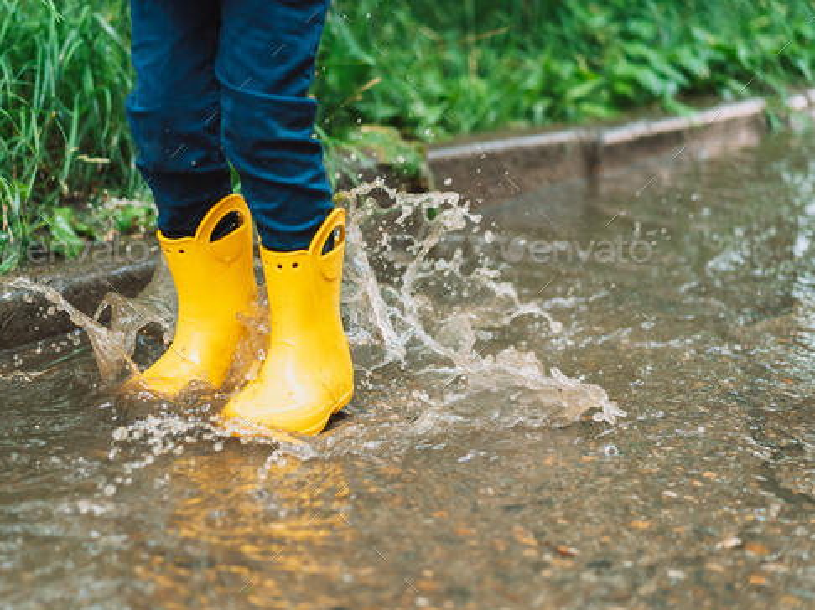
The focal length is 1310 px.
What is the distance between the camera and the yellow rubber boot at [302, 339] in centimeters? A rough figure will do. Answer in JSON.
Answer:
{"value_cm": 120}
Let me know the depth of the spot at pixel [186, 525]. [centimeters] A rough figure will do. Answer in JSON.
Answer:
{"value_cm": 102}
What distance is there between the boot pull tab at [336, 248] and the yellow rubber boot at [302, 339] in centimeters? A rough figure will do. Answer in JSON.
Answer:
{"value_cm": 9}
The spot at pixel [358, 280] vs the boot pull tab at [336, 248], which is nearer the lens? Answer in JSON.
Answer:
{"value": "boot pull tab at [336, 248]"}
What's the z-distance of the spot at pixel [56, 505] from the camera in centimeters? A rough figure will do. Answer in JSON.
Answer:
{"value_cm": 104}
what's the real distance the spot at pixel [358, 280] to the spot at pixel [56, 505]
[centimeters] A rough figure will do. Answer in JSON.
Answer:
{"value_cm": 49}
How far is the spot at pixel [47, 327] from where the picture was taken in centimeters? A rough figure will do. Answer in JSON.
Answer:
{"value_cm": 146}
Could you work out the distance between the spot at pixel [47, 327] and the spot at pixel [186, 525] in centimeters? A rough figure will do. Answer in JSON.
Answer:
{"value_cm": 50}
